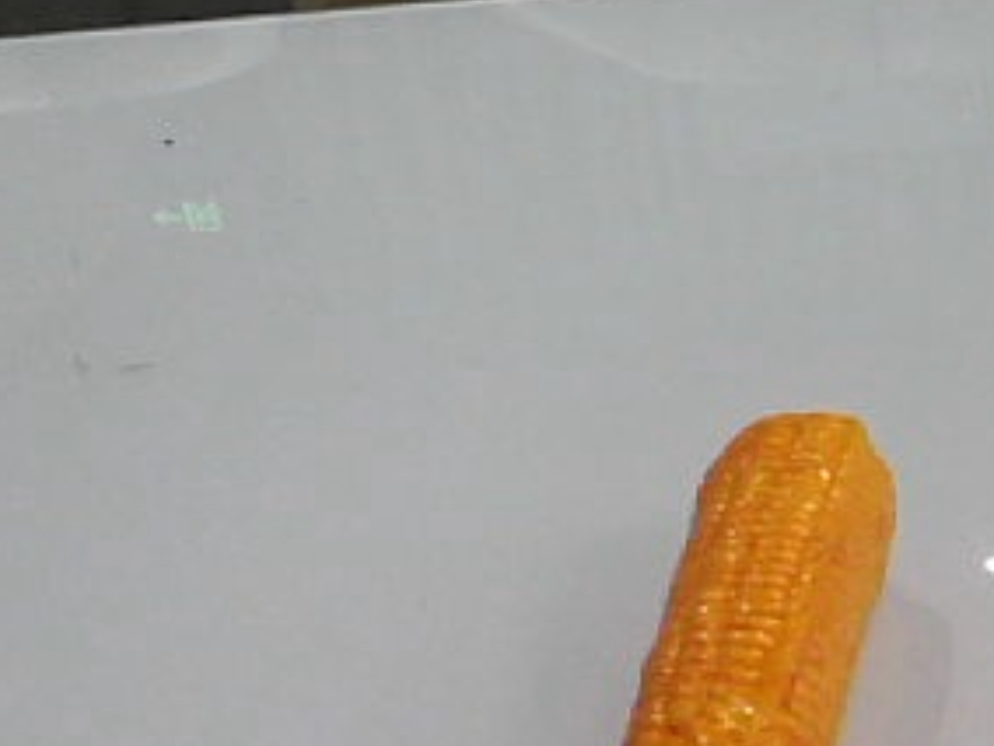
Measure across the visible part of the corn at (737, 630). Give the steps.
True size ≈ 4.2 cm
Edge pixels: (665, 608), (859, 669)
Size in the image = sqrt((859 - 665)^2 + (669 - 608)^2) = 203 px
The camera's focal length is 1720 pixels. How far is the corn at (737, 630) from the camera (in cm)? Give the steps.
Distance from the camera = focal length * true size / size in the image = 1720 * 4.2 / 203 = 35.6 cm
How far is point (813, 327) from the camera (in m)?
0.54
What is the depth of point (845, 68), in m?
0.75
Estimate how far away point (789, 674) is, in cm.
33.7
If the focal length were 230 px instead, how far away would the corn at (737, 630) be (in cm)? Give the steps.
Distance from the camera = focal length * true size / size in the image = 230 * 4.2 / 203 = 4.8 cm
